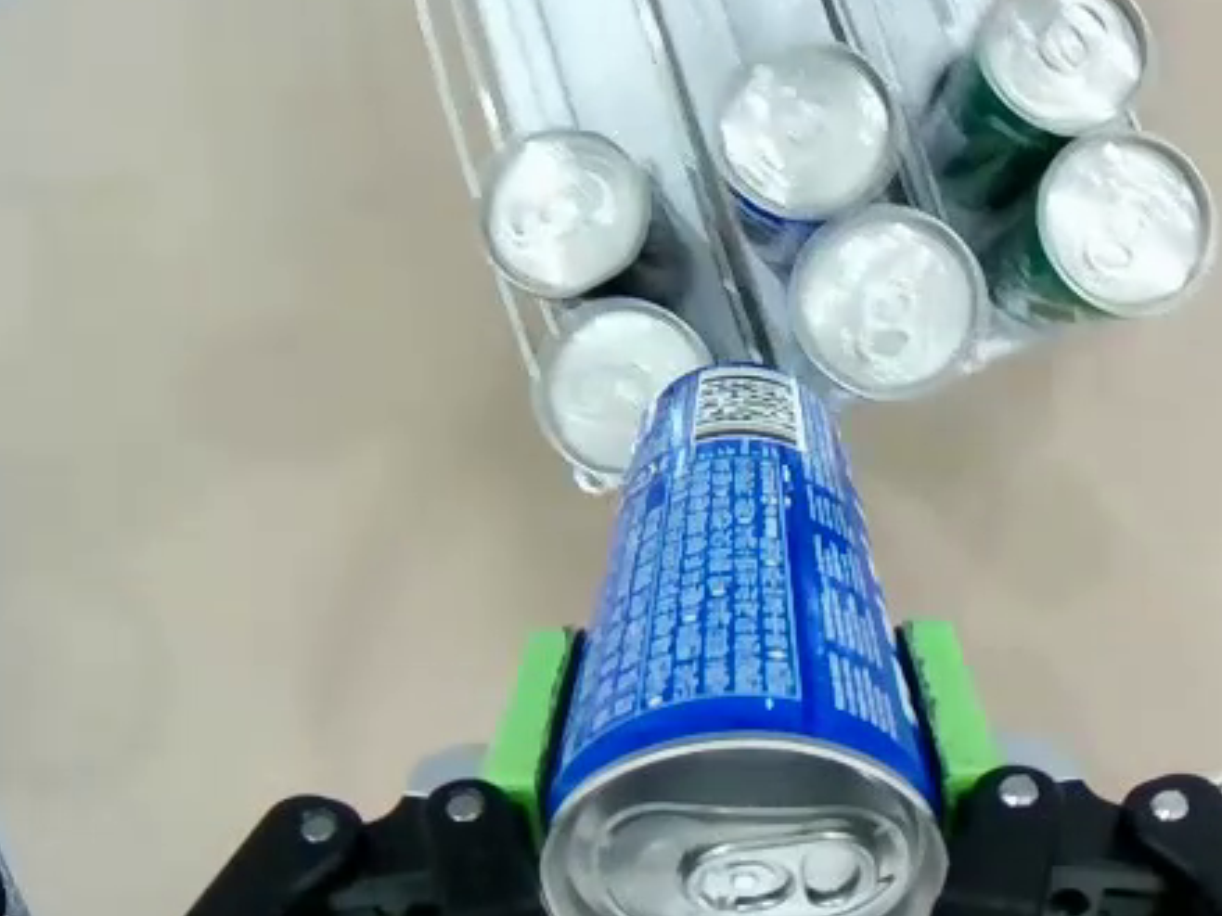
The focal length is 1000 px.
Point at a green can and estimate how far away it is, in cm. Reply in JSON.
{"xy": [1114, 235], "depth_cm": 26.5}
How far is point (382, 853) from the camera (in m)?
0.096
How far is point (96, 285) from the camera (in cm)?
42.7
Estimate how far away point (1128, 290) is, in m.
0.265
